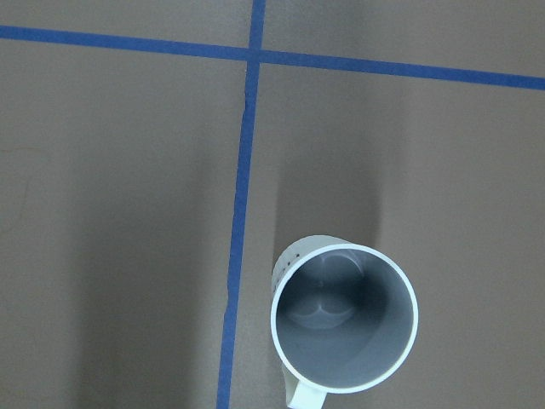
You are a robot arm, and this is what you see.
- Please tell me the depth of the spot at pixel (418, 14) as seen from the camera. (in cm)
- In this image, the depth of the spot at pixel (418, 14) is roughly 31.2 cm.
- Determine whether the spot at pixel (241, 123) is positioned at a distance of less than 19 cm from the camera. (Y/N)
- N
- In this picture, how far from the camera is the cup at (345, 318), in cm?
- From the viewpoint of this photo, the cup at (345, 318) is 31.0 cm away.
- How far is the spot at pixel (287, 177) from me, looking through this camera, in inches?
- The range from the camera to the spot at pixel (287, 177) is 12.2 in.
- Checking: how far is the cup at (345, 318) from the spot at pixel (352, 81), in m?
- Taking depth into account, the cup at (345, 318) and the spot at pixel (352, 81) are 0.187 m apart.
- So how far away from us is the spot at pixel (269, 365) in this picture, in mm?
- The distance between the lens and the spot at pixel (269, 365) is 312 mm.
